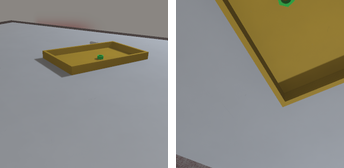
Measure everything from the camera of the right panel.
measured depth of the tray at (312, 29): 31.7 cm
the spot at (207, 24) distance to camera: 31.8 cm
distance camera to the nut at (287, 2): 29.4 cm
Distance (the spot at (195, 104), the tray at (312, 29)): 17.6 cm
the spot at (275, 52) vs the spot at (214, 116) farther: The spot at (214, 116)
